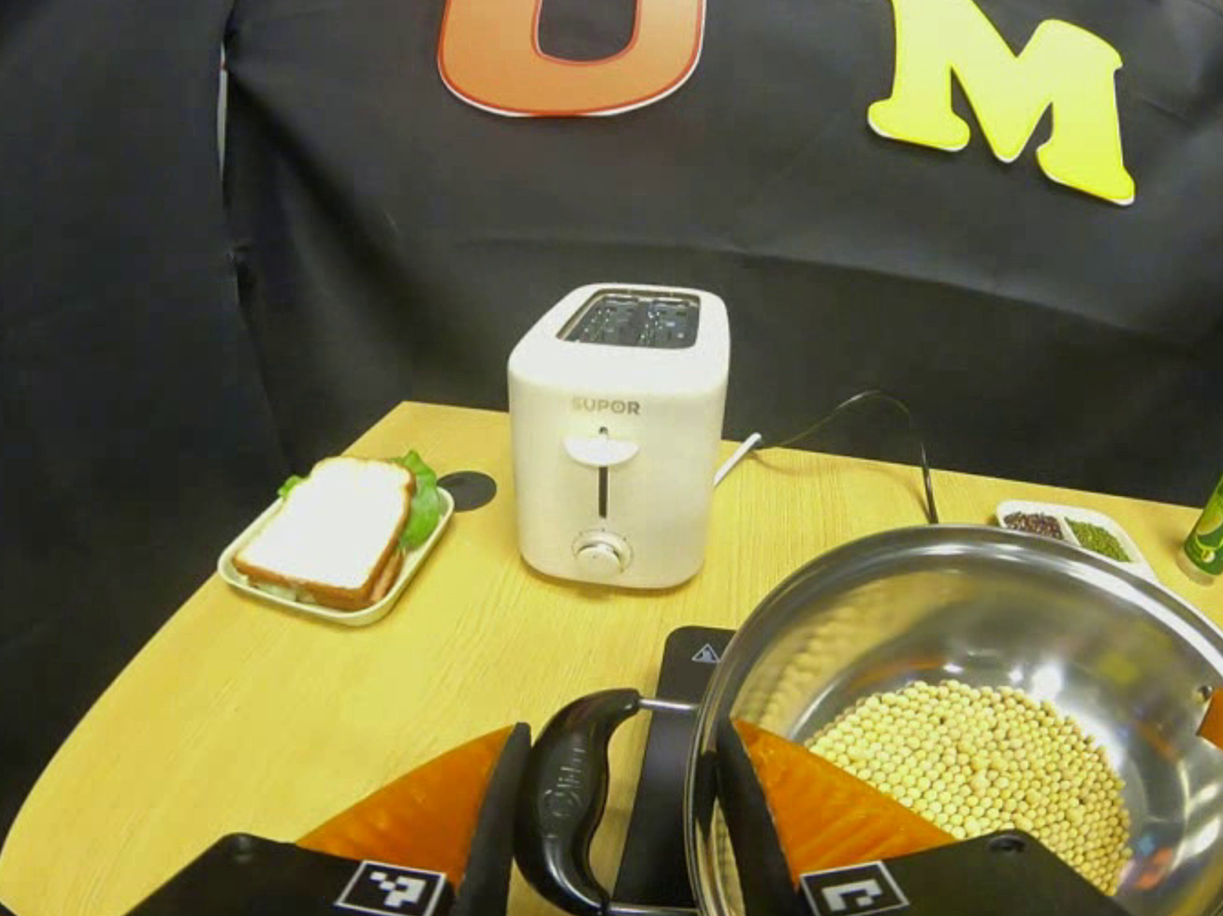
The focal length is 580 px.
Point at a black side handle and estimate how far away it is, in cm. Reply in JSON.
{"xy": [561, 807], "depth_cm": 10.6}
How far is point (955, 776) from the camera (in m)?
0.17
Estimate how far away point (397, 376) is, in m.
0.59
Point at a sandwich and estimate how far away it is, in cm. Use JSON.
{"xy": [358, 515], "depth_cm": 32.6}
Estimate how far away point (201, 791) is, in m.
0.18
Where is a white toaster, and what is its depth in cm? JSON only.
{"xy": [617, 365], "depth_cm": 27.7}
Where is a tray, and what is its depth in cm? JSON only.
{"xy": [415, 557], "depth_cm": 33.9}
